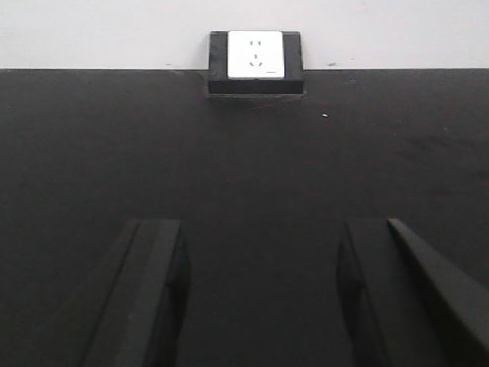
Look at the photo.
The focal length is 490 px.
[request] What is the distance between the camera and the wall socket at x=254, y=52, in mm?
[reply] 763 mm
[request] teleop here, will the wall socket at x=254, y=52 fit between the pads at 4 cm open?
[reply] no
